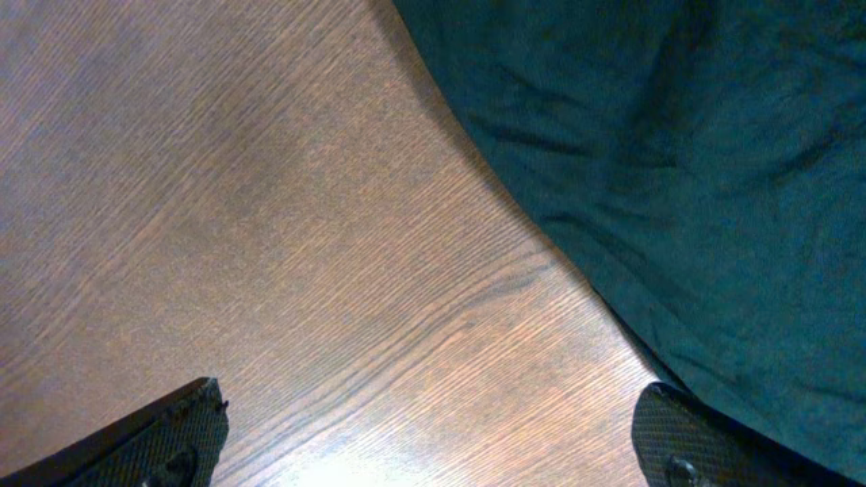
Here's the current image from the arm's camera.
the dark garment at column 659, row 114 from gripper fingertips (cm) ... 21.5
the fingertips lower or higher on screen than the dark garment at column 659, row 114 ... lower
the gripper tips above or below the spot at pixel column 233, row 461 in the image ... above
